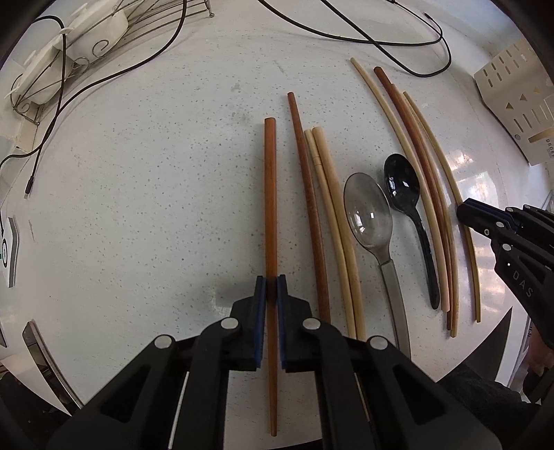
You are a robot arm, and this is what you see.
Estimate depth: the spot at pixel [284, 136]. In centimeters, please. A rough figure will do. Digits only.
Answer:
14
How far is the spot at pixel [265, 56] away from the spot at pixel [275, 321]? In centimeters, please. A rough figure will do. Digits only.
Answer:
21
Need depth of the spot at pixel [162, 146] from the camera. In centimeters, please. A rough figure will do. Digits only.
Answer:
13
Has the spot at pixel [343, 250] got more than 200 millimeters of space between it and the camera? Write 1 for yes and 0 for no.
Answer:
0
